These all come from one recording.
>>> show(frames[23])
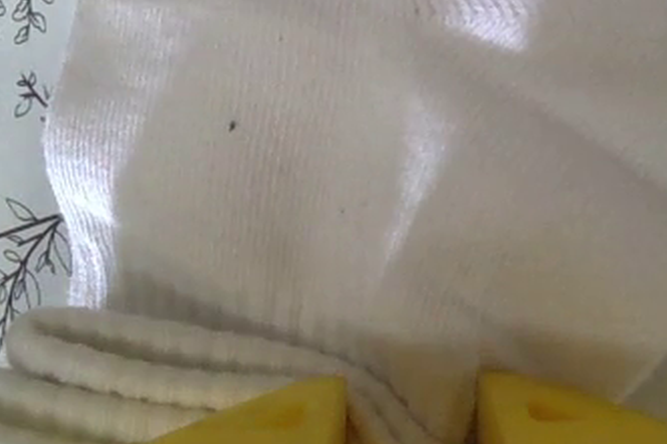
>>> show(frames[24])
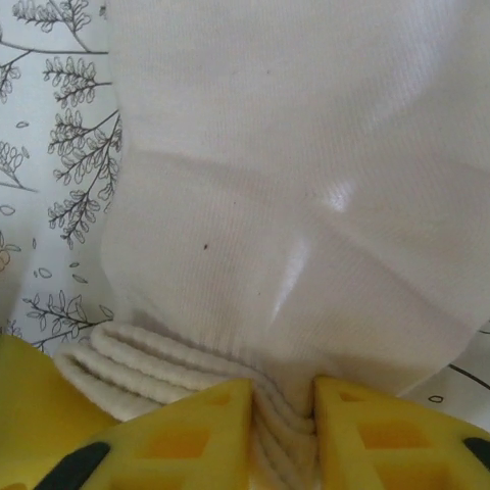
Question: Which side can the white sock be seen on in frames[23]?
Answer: right

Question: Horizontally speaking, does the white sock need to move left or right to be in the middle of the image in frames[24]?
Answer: left

